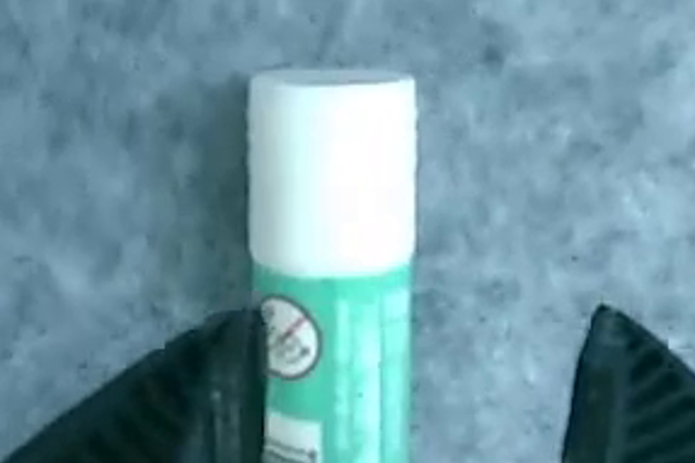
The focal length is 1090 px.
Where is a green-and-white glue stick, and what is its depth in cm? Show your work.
Pixel: (332, 357)
Edges: (265, 393), (410, 393)
Apparent size = 410 − 265 = 145 px
Physical size ≈ 1.7 cm
Depth = focal length × physical size ÷ apparent size = 1090 × 1.7 ÷ 145 = 12.8 cm
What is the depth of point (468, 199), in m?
0.141
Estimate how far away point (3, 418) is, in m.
0.143
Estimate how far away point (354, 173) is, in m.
0.118
